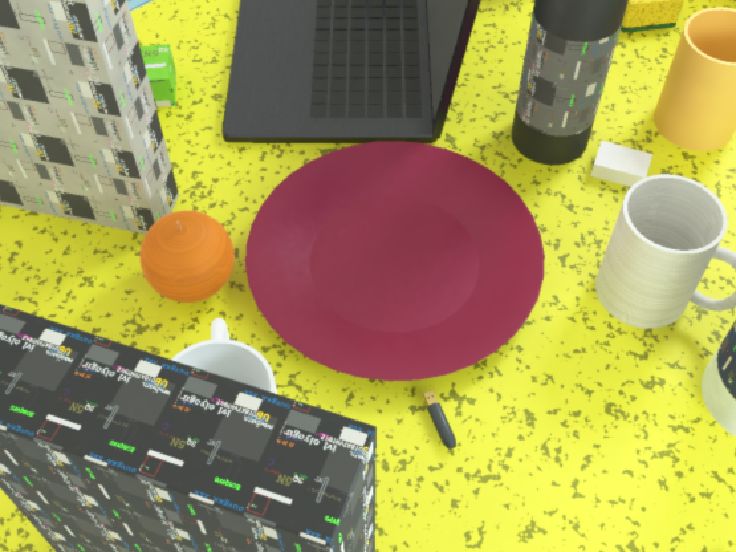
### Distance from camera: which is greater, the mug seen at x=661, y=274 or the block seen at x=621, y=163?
The block, by depth.

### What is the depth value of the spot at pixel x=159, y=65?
About 890 mm.

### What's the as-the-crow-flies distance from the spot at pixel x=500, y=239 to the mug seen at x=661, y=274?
That's roughly 154 mm.

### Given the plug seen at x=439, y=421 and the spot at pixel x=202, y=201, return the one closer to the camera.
Should be the plug seen at x=439, y=421.

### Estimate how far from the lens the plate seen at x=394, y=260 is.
I'd say 790 mm.

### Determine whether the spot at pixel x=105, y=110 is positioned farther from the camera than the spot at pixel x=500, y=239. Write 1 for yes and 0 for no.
0

